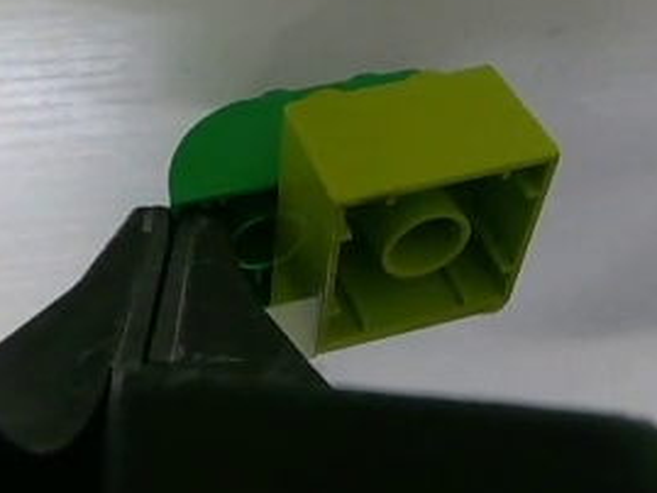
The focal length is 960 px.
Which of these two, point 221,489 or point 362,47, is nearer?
point 221,489

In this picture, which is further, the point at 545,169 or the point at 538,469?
the point at 545,169

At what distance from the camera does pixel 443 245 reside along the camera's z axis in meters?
0.140

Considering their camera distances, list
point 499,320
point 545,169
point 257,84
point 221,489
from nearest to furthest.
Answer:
point 221,489 → point 545,169 → point 257,84 → point 499,320

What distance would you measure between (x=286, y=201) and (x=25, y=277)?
9.1 centimetres

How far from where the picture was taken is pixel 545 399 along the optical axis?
10.14 inches

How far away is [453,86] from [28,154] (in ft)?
0.300

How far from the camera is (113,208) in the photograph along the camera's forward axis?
0.196 m

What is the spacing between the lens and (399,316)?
146mm

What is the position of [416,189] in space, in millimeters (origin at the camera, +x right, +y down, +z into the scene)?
(11, -7, 123)

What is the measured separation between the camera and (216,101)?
0.187 meters

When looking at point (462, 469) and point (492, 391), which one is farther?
point (492, 391)

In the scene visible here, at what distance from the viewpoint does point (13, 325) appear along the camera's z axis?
0.684 feet

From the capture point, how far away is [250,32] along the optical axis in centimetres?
17.9

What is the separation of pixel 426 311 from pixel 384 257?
0.64 inches

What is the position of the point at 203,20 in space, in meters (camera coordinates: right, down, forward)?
(-0.023, -0.042, 0.176)

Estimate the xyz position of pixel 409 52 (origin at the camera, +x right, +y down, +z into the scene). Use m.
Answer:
(0.016, -0.038, 0.189)

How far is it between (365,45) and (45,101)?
63 millimetres

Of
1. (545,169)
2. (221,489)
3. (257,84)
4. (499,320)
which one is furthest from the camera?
(499,320)

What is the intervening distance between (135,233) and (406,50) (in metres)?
0.081

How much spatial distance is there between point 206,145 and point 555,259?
114 mm

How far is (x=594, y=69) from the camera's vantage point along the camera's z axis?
20.1 centimetres

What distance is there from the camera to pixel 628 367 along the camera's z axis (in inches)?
10.10
